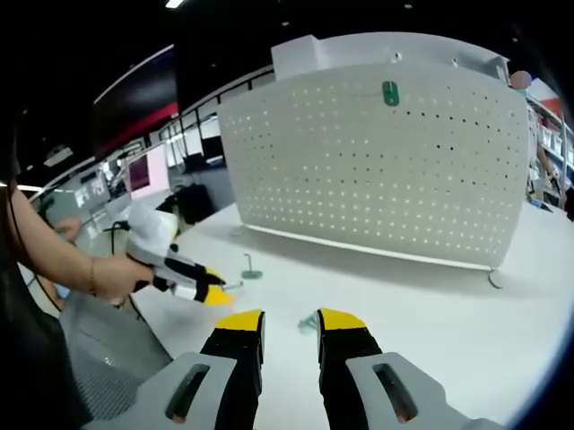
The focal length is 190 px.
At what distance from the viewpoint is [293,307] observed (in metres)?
0.29

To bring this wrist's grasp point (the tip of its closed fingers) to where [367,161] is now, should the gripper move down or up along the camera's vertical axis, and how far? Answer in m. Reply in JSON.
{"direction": "up", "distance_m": 0.162}

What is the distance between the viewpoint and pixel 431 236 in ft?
0.96

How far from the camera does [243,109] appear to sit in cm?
38.3

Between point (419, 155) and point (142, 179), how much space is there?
1049mm

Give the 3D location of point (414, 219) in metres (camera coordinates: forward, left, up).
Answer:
(0.300, -0.231, 0.005)

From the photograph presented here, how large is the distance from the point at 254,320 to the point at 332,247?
0.35 metres

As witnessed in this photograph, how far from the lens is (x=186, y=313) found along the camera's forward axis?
28.9 centimetres

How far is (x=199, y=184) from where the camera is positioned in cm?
250.9

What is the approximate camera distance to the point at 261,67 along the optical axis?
2.88m

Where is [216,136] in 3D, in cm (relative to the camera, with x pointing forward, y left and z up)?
(268.8, 119.5, 138.2)

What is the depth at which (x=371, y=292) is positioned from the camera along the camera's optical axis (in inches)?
11.34

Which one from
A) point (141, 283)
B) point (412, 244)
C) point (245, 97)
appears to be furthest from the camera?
point (245, 97)

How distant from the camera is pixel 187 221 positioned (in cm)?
259.4

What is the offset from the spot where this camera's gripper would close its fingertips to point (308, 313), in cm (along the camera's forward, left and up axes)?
(14.6, -1.6, -8.9)

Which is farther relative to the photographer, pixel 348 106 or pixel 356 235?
pixel 356 235

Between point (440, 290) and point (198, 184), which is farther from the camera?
point (198, 184)

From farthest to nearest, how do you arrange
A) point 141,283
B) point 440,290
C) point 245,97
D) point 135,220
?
point 245,97 > point 440,290 > point 141,283 > point 135,220

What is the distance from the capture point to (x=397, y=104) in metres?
0.23

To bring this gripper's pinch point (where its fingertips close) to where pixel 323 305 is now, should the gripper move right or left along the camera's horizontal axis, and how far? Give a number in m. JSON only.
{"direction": "right", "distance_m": 0.042}

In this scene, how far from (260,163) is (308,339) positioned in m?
0.38

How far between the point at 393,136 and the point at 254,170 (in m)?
0.33

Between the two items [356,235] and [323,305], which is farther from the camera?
[356,235]

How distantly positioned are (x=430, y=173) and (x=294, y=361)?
1.166ft

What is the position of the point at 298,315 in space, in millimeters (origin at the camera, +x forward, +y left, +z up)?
(273, -12, -148)

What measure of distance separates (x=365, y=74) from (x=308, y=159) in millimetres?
203

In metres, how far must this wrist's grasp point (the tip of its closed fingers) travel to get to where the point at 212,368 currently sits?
0.09
